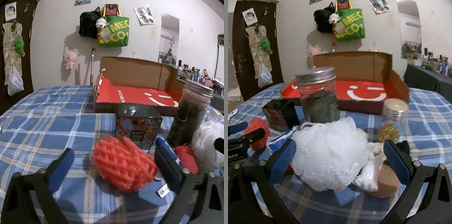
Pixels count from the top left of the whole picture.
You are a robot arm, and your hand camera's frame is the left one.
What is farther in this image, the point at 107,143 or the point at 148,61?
the point at 148,61

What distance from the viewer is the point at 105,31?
2.805 ft

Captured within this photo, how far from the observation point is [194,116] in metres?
0.136

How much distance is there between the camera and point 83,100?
0.327m

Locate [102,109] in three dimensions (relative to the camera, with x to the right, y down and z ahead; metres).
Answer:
(-0.022, -0.005, 0.243)

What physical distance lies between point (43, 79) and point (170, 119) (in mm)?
1574

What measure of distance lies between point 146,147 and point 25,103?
16.49 inches

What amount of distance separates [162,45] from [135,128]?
1.446 metres

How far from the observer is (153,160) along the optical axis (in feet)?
0.300

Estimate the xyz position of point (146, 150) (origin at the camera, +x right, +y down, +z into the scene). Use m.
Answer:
(0.057, 0.064, 0.163)

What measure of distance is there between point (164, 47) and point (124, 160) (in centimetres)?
150.5

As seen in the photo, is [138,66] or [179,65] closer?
[138,66]

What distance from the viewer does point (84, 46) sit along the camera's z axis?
1.078m

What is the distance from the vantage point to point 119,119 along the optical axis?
0.444ft

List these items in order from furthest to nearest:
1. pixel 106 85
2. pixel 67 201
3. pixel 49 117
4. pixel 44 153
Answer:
pixel 106 85, pixel 49 117, pixel 44 153, pixel 67 201

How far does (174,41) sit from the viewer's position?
1.028 m

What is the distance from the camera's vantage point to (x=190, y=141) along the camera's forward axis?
155 millimetres
